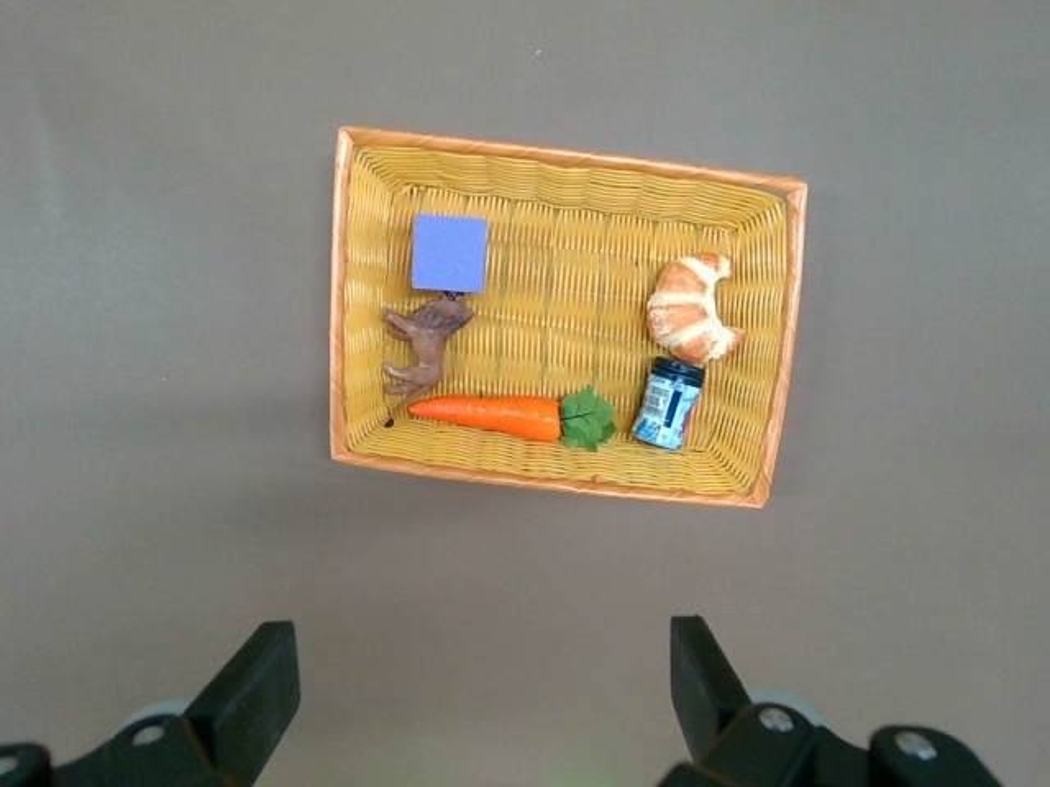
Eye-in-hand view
- What does the purple cube measure across? Give it in cm. Use a full sentence.
- A gripper closing on the purple cube needs an opening of about 5.8 centimeters.
- Determine whether the yellow wicker tray is wider than 50 centimeters.
- no
- From the camera, how far is the purple cube? Give it in cm. Use a full sentence.
- From where the picture was taken, the purple cube is about 51.9 centimeters away.
